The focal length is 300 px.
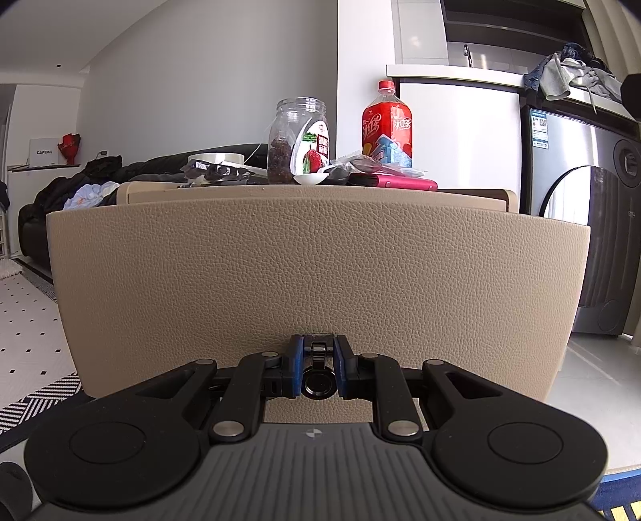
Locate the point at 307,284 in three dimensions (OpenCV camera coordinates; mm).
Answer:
(-5, 8, 156)

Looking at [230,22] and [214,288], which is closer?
[214,288]

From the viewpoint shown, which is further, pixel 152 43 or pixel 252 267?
pixel 152 43

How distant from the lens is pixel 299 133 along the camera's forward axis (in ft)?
1.008

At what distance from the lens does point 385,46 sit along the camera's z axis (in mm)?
998

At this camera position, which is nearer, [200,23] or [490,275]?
[490,275]

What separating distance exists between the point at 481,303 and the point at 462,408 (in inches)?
4.42

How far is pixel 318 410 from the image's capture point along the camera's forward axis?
0.170m

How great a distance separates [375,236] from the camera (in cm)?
14.9

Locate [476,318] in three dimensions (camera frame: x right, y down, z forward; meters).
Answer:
(0.095, 0.030, 0.159)

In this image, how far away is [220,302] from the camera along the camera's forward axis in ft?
0.527

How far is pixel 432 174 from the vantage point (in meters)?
0.976

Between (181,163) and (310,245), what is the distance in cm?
200.1

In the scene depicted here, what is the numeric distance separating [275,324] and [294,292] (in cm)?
2.1

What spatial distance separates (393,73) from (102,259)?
1.137 metres

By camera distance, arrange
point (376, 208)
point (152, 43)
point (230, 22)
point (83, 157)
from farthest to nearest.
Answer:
point (83, 157), point (152, 43), point (230, 22), point (376, 208)

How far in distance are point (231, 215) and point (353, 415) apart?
0.139 meters

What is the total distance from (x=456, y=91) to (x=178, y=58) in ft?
7.603

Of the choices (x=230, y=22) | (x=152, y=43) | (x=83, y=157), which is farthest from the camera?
(x=83, y=157)

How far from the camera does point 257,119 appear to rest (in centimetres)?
179.4

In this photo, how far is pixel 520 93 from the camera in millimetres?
746

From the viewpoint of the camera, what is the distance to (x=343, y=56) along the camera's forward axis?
3.519ft

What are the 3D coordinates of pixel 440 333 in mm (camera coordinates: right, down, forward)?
(72, 38, 161)
